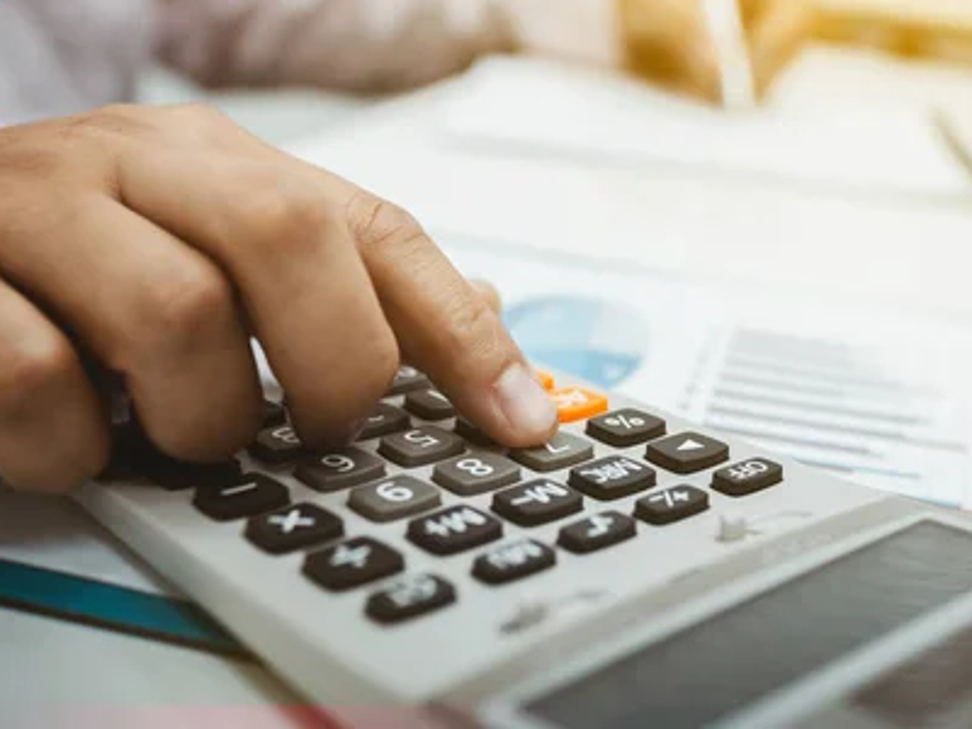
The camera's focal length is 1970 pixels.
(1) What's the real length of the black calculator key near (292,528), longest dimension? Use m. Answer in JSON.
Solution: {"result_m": 0.017}
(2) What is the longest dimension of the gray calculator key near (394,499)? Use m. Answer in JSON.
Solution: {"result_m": 0.017}
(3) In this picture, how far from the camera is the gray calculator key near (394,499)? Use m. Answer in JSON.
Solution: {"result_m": 0.365}
